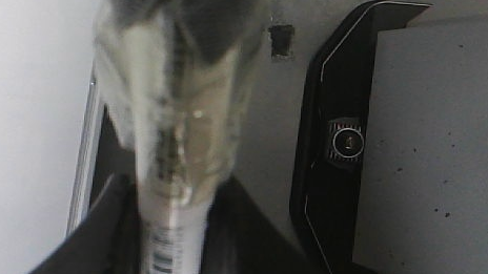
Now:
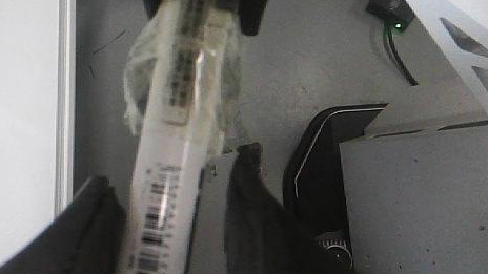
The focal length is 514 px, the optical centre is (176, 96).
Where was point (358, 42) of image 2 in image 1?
out of view
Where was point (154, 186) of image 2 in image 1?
moved
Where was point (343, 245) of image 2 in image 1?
[358, 129]
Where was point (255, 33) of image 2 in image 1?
moved
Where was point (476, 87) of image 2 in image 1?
out of view
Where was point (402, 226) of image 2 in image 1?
[427, 111]
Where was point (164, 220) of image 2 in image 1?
moved
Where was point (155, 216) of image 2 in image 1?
moved
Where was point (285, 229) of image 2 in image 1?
on the gripper
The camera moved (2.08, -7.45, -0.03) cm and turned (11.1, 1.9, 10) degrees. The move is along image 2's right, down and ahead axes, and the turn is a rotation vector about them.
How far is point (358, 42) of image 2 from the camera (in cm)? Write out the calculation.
Match in image 1: out of view, so can't triangulate
Estimated depth ~ 113.7 cm
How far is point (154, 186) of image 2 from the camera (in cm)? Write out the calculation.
Match in image 1: it moved, so can't triangulate
Estimated depth ~ 10.8 cm
